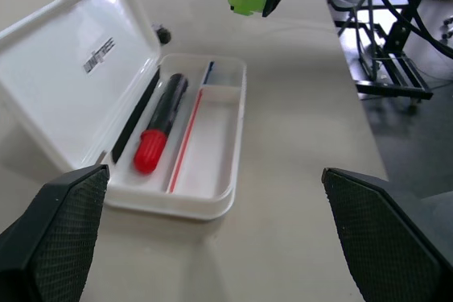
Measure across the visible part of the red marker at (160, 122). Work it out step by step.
True size ~ 1.6 cm
Endpoints: (151, 119), (171, 127)
Apparent size = sqrt((171 - 151)**2 + (127 - 119)**2) = 22 px
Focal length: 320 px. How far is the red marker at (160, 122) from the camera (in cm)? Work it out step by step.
Depth = focal length * true size / apparent size = 320 * 1.6 / 22 = 23.3 cm
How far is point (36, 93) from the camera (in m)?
0.164
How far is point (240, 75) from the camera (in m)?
0.306
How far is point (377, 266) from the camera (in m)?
0.073
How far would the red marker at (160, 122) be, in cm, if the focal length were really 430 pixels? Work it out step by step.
Depth = focal length * true size / apparent size = 430 * 1.6 / 22 = 31.3 cm
